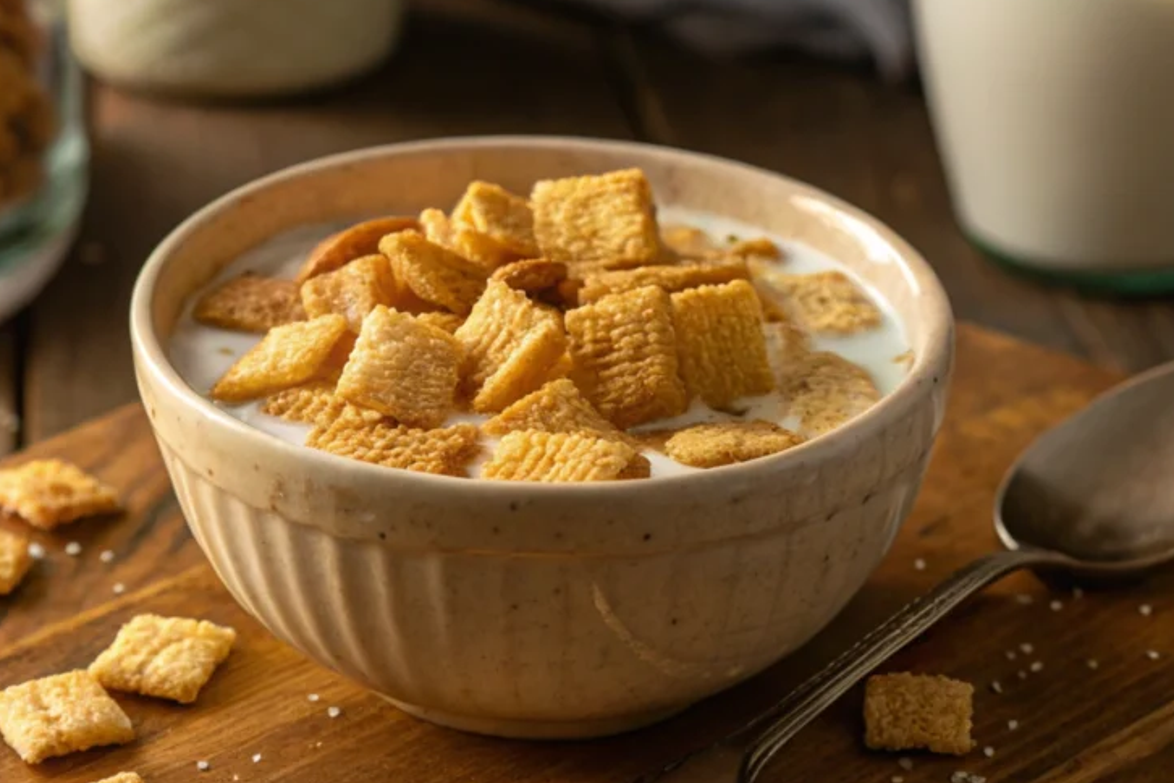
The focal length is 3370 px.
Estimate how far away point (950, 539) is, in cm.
64.4
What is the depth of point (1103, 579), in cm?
62.9
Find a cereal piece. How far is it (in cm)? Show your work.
Location: (662, 277)
Edge pixels: (581, 288), (747, 267)
Apparent span = √((747 − 581)² + (288 − 267)²) = 167 px
Physical span ≈ 2.9 cm
Distance = focal length × physical span ÷ apparent span = 3370 × 2.9 ÷ 167 = 58.5 cm
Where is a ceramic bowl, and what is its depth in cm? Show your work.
Location: (542, 549)
Edge pixels: (165, 457), (906, 503)
Apparent span = √((906 − 165)² + (503 − 457)²) = 742 px
Physical span ≈ 12.1 cm
Distance = focal length × physical span ÷ apparent span = 3370 × 12.1 ÷ 742 = 55.0 cm
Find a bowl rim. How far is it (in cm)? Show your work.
Location: (506, 492)
Edge pixels: (135, 334), (950, 359)
Apparent span = √((950 − 135)² + (359 − 334)²) = 815 px
Physical span ≈ 13.2 cm
Distance = focal length × physical span ÷ apparent span = 3370 × 13.2 ÷ 815 = 54.6 cm
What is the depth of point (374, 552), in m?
0.539
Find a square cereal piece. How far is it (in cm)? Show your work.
Location: (398, 445)
Edge pixels: (308, 437), (476, 452)
Apparent span = √((476 − 308)² + (452 − 437)²) = 169 px
Physical span ≈ 2.7 cm
Distance = focal length × physical span ÷ apparent span = 3370 × 2.7 ÷ 169 = 53.8 cm
